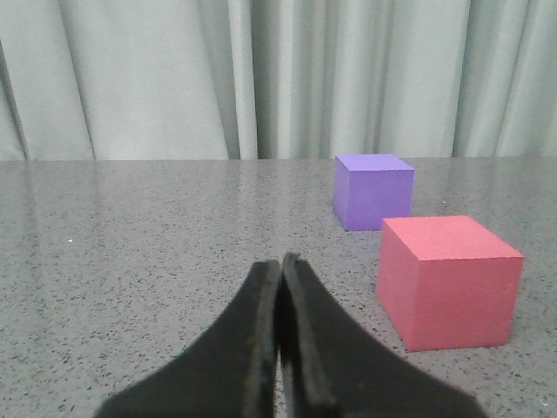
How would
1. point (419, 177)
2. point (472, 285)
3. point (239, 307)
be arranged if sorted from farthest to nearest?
point (419, 177) → point (472, 285) → point (239, 307)

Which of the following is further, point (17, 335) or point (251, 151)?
point (251, 151)

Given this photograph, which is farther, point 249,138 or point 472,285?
point 249,138

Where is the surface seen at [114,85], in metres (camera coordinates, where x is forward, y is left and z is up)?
(0.614, 0.236, 0.148)

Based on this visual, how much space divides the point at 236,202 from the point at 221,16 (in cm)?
29.0

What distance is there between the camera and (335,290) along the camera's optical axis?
306 mm

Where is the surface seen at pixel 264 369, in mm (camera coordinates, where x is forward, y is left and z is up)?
(71, 2, -30)

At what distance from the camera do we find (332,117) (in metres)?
0.66

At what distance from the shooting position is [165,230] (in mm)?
403

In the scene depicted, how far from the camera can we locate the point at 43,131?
61.7 centimetres

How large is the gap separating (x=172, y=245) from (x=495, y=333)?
0.831ft

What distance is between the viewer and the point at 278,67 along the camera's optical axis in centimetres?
63.4

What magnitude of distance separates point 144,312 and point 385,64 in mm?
525

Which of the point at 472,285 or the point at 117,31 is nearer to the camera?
the point at 472,285

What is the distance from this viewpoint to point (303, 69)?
0.63m

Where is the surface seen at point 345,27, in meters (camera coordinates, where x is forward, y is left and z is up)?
(0.607, -0.093, 0.229)

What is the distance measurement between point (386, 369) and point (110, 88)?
631mm

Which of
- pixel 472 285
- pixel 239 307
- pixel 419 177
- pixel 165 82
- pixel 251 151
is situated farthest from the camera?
pixel 251 151

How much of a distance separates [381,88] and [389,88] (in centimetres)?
1.2

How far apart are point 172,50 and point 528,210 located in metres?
0.49

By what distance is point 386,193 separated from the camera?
0.39 meters

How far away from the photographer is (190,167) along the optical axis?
0.61m

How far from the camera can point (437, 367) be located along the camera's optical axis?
0.23 metres
